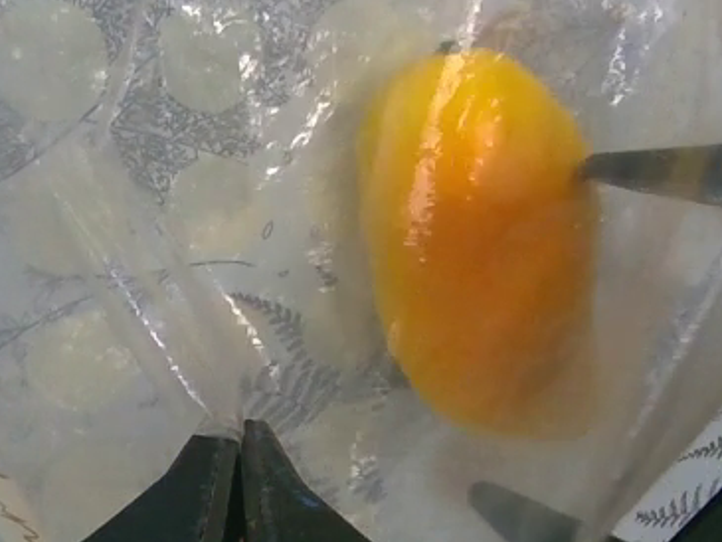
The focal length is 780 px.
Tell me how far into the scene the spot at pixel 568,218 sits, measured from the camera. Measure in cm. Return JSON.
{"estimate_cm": 22.2}
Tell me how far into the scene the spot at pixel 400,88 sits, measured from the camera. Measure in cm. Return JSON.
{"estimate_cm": 21.8}
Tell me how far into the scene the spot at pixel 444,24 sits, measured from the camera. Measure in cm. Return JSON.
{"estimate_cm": 23.5}
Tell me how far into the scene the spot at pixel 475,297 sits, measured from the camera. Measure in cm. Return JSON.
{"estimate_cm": 22.5}
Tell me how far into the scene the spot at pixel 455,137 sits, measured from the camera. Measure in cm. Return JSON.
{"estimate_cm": 21.0}
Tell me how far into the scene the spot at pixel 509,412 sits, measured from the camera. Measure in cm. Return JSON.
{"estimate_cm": 24.5}
